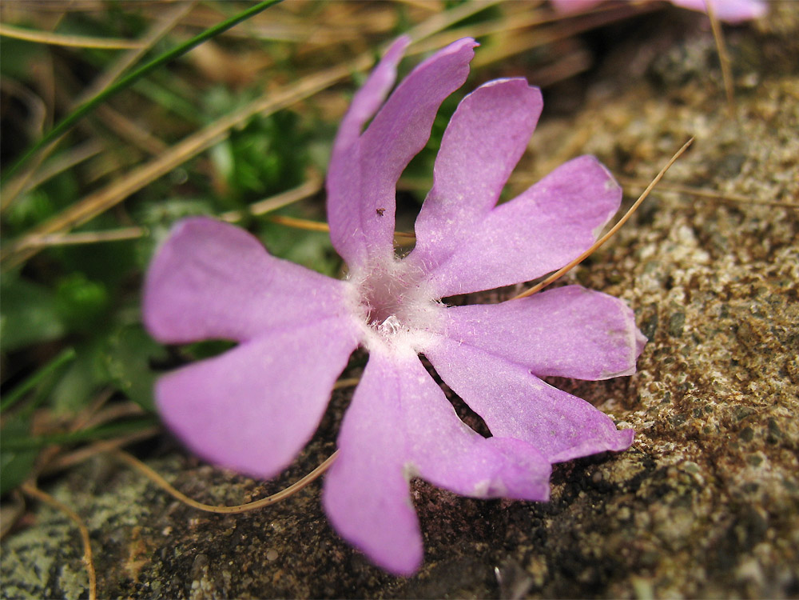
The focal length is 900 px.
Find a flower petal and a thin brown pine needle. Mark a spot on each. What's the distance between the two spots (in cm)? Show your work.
Flower petal: pixel (386, 147), depth ≈ 4.7 cm
Thin brown pine needle: pixel (224, 509), depth ≈ 4.8 cm
Offset across the image ≈ 2.1 cm
Depth offset = 4.8 - 4.7 = 0.1 cm
Distance = √(offset across the image² + depth offset²) = √(2.1² + 0.1²) = 2.1 cm
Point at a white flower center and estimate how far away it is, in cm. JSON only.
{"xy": [395, 306], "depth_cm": 5.1}
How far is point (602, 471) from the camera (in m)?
0.04
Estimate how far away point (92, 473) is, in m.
0.06
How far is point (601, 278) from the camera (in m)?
0.05
